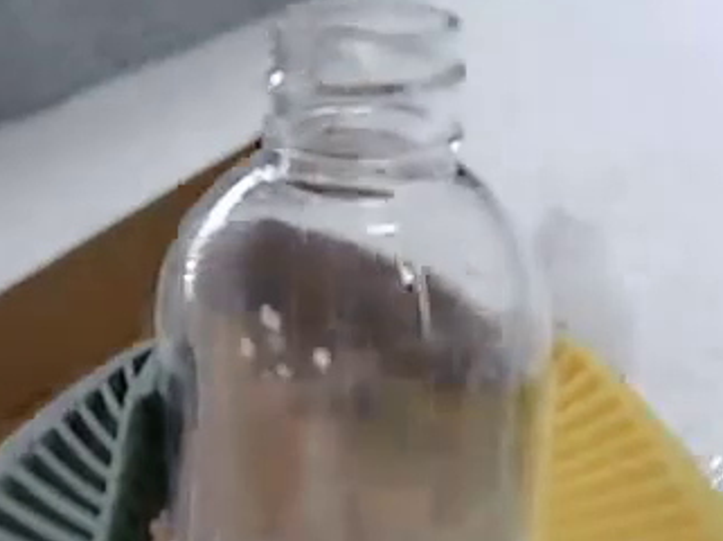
1. How far from the camera would you say the point at column 503, row 71 is?
approx. 0.444 meters
2. How far from the camera would you say the bottle @ column 345, row 393 is?
approx. 0.103 meters
3. How far from the camera would you say the point at column 7, row 197 is?
approx. 0.418 meters
4. How far from the camera would you say the point at column 404, row 535 is?
approx. 0.107 meters
5. How far from the camera would you say the point at column 613, row 260 is?
approx. 0.366 meters
6. How far from the camera would you say the point at column 652, row 458 is?
approx. 0.105 meters
